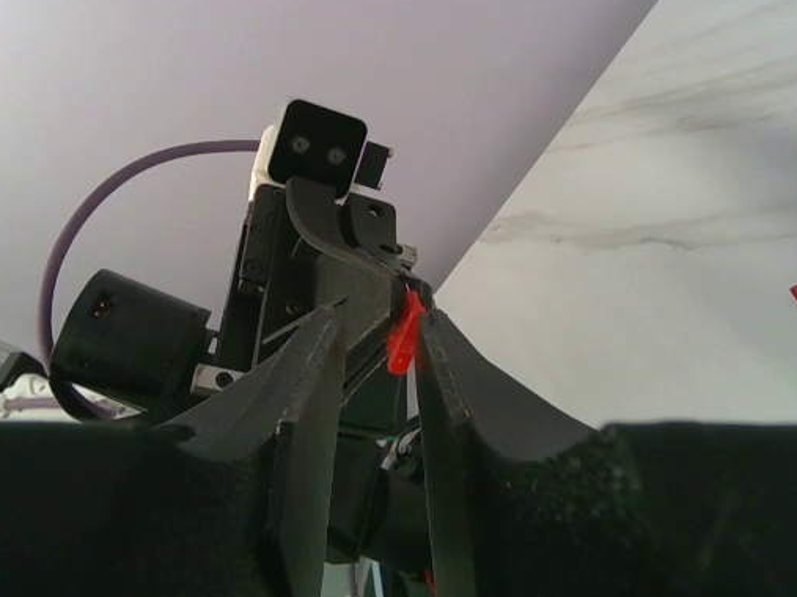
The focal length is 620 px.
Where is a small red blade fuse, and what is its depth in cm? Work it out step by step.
Pixel: (403, 341)
Edges: (391, 373), (417, 296)
Size in the image = sqrt((417 - 391)^2 + (373 - 296)^2) = 81 px
Physical size ≈ 2.2 cm
Distance = focal length * physical size / size in the image = 620 * 2.2 / 81 = 16.8 cm
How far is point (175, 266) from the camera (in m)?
0.783
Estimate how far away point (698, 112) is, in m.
0.471
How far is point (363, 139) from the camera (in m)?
0.298
